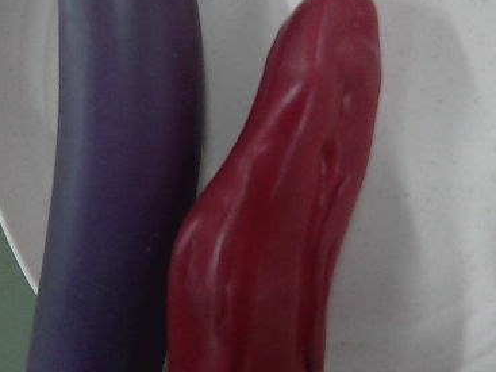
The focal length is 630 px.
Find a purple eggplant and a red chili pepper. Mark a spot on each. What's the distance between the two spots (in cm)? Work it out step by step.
Purple eggplant: pixel (129, 138), depth ≈ 16.2 cm
Red chili pepper: pixel (256, 252), depth ≈ 14.1 cm
Offset in the image plane ≈ 3.9 cm
Depth offset = 16.2 - 14.1 = 2.1 cm
Total distance = √(offset in the image plane² + depth offset²) = √(3.9² + 2.1²) = 4.4 cm
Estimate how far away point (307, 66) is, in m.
0.147
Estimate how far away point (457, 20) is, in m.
0.161
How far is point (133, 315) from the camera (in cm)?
16.3
